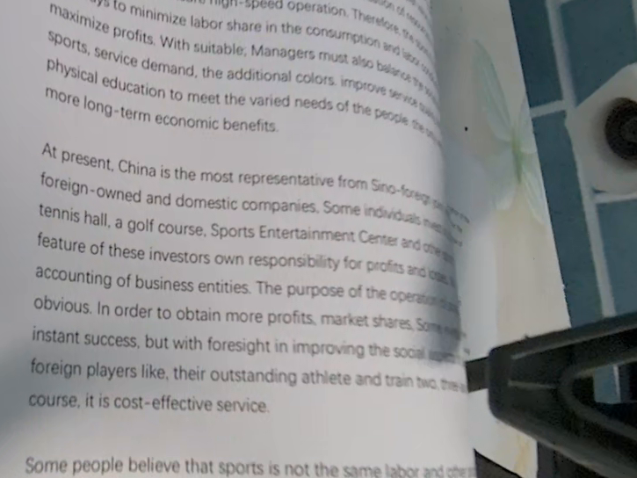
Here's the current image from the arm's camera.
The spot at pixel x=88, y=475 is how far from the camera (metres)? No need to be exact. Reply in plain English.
The z-distance from the camera to the spot at pixel x=88, y=475 is 0.12 metres.
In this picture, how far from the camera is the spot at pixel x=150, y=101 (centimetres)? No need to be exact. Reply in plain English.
The estimated depth of the spot at pixel x=150, y=101 from the camera is 15 centimetres.
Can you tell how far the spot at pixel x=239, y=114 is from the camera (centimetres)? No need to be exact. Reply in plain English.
From the viewpoint of this photo, the spot at pixel x=239, y=114 is 17 centimetres away.
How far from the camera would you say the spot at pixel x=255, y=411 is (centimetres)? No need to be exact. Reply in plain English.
The distance from the camera to the spot at pixel x=255, y=411 is 15 centimetres.
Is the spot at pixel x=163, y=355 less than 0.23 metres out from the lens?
yep
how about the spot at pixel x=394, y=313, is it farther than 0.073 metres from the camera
yep
